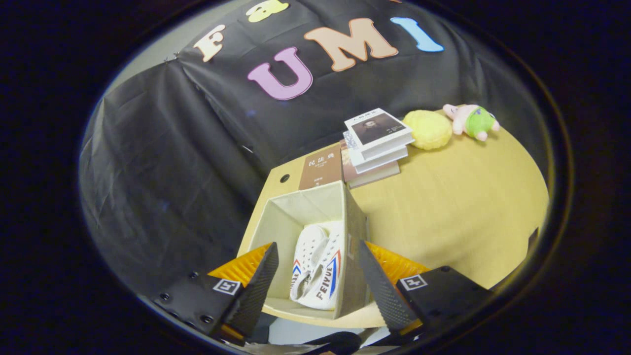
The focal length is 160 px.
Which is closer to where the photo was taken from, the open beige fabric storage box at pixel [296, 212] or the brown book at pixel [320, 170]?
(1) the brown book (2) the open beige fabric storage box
2
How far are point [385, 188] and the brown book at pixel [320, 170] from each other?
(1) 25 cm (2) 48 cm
1
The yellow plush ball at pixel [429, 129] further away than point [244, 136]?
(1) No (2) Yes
1
